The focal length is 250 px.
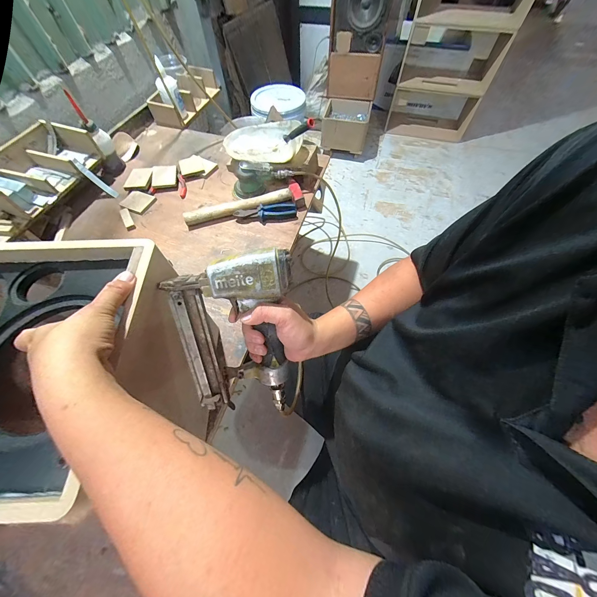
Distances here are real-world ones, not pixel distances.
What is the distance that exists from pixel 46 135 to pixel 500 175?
6.976 ft

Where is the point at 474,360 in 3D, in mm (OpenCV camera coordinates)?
(158, 56, 226)

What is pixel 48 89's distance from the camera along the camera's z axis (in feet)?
2.338

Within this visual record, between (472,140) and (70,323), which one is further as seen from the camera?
(472,140)

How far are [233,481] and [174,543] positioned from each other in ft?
0.146

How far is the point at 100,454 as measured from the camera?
0.165 meters

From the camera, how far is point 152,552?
5.69 inches

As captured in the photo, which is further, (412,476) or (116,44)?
(116,44)

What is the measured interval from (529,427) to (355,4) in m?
1.782

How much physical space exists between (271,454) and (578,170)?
39.80 inches

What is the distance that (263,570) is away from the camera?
145 millimetres

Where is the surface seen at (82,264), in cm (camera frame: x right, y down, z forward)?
(-28.9, -4.6, 33.6)

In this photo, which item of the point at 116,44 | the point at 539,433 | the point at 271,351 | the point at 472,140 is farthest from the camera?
the point at 472,140

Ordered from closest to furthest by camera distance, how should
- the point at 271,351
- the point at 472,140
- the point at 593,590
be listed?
1. the point at 593,590
2. the point at 271,351
3. the point at 472,140

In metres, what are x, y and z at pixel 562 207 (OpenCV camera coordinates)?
(0.188, -0.065, 0.179)

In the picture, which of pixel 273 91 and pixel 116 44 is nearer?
pixel 116 44

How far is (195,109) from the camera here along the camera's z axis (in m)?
0.970

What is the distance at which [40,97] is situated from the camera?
0.702 meters

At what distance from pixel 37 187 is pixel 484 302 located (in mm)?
1009

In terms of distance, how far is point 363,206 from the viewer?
57.67 inches

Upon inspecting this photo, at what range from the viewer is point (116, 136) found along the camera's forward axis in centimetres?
84.7

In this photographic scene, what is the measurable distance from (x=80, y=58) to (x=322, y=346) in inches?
44.91

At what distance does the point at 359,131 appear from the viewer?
1527 mm
